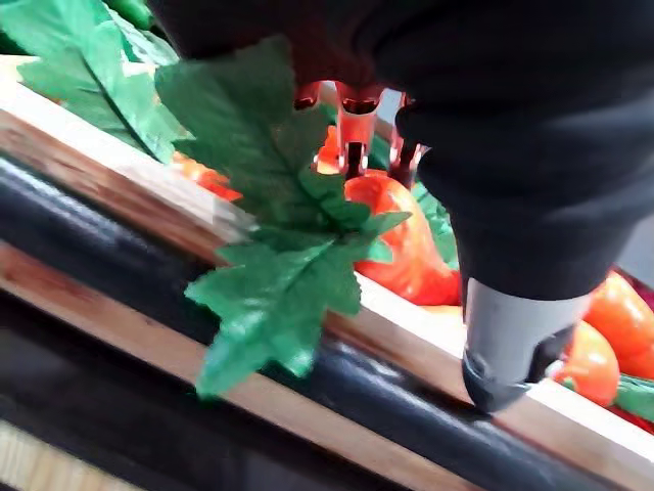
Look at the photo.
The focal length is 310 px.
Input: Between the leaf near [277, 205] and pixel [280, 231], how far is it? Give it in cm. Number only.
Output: 0.8
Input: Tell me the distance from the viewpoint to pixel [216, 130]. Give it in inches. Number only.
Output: 3.0
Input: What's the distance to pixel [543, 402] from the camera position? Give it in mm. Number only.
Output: 89
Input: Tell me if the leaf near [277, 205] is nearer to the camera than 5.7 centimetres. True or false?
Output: False
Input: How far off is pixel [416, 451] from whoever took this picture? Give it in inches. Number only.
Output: 3.0
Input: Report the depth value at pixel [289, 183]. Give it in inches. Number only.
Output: 3.4
